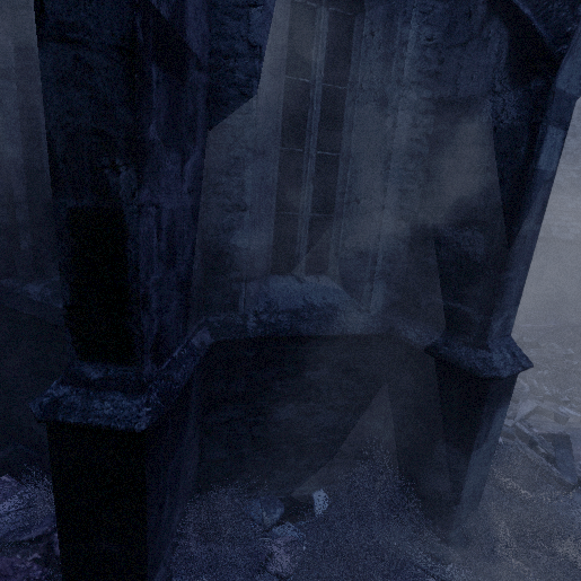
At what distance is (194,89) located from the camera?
2.70m

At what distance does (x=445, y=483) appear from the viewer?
3697mm

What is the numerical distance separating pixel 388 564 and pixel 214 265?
3433 millimetres

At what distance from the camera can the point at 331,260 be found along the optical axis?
165 inches

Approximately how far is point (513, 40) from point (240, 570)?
5.13m

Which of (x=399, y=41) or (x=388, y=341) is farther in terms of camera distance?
(x=388, y=341)

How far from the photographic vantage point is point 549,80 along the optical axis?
9.09 feet

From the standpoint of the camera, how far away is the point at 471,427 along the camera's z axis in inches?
135

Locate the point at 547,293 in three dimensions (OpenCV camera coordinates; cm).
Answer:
(1002, 13, 1413)

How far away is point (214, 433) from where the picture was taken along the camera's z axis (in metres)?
3.70

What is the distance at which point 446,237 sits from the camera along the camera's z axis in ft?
11.6

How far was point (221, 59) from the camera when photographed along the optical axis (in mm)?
2988

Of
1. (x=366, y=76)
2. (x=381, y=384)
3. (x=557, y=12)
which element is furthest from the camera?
(x=381, y=384)

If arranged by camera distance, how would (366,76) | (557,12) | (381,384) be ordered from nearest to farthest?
(557,12), (366,76), (381,384)

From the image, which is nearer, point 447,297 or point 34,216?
point 447,297

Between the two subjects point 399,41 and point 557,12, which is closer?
point 557,12

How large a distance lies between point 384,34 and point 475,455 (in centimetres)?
417

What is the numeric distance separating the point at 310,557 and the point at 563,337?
33.4 feet

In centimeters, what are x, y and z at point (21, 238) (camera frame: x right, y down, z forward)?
(-322, -62, 431)

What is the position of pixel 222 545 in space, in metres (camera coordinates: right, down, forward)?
(-0.64, 2.41, 3.41)

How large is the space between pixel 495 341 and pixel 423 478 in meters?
1.69

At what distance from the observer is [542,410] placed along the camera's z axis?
6.92 meters

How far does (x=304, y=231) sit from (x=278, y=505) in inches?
121
